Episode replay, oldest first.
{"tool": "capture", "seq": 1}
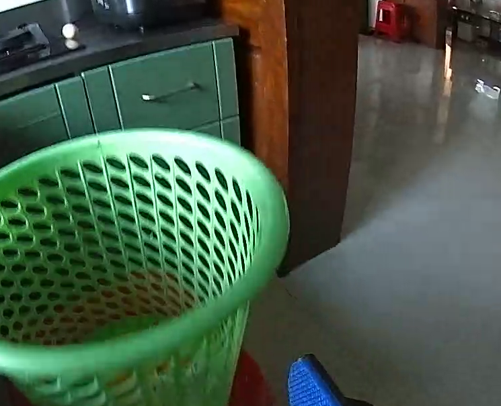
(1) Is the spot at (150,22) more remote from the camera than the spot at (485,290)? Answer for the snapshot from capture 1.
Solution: no
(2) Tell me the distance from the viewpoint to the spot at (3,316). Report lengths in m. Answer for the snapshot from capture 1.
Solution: around 0.32 m
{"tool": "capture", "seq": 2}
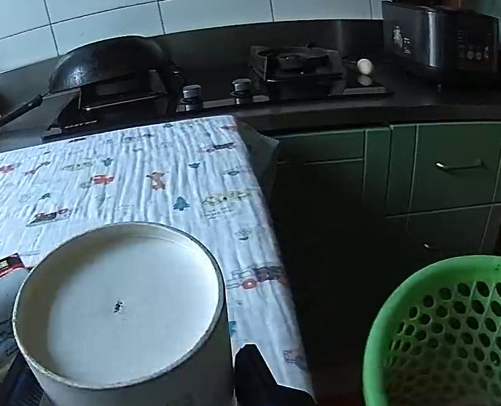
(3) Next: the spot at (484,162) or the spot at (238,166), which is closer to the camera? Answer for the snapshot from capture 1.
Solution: the spot at (238,166)
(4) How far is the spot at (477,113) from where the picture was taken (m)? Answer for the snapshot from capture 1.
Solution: around 2.69 m
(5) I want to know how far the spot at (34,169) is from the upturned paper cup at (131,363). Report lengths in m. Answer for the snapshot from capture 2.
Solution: around 0.58 m
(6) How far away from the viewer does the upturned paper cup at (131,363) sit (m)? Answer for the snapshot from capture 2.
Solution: around 0.08 m
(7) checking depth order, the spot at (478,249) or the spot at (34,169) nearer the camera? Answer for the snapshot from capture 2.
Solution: the spot at (34,169)
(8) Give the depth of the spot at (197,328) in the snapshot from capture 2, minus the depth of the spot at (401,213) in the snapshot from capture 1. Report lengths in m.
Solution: -1.54 m
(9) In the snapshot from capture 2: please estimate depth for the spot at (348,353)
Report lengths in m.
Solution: around 1.10 m
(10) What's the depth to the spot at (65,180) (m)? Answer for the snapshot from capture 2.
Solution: around 0.52 m
